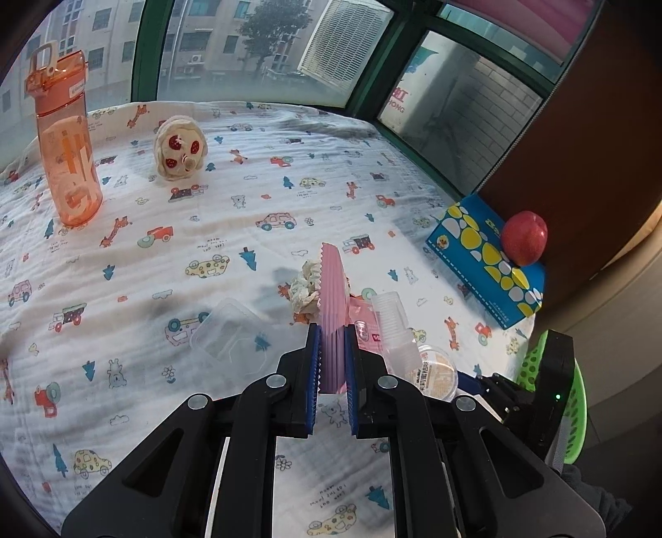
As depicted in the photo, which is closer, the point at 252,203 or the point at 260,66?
the point at 252,203

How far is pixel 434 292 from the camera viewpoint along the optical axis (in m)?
0.357

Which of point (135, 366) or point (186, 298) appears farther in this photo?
point (186, 298)

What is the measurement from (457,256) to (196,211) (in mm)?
397

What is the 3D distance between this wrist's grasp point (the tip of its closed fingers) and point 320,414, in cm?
12.5

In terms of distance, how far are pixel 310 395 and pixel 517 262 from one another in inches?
15.48

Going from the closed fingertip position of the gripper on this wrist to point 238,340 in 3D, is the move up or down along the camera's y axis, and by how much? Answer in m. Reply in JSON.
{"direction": "down", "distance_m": 0.033}

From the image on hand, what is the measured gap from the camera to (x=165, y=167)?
27.4 cm

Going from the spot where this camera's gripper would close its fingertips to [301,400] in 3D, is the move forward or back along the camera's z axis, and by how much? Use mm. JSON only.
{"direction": "back", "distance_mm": 58}

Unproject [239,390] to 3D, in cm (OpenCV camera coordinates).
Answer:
(-8.1, 10.7, 19.2)

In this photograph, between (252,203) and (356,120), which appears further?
(356,120)

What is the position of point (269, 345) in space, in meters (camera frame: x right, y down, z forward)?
(-0.060, 0.074, 0.229)

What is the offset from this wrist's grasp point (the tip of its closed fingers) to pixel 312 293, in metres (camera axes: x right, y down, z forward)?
(-0.019, -0.011, 0.101)

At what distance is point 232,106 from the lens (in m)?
0.450

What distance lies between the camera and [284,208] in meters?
0.345

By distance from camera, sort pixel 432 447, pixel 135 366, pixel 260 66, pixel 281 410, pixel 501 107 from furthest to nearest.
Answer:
pixel 501 107
pixel 260 66
pixel 135 366
pixel 281 410
pixel 432 447

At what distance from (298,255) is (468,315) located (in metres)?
0.272

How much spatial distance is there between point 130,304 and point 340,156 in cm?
47.1

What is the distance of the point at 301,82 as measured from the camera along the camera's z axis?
0.538m

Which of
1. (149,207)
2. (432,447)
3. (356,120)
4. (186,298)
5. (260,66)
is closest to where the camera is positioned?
(432,447)

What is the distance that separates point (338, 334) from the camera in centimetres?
12.2

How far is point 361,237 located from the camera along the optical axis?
37.1 cm

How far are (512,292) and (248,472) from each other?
41.4 centimetres

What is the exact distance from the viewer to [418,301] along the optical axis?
33.6 cm

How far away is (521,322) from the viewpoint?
1.296 feet

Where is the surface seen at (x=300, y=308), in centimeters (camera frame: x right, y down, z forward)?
(-3.1, 3.8, 23.6)

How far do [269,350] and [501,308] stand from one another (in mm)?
365
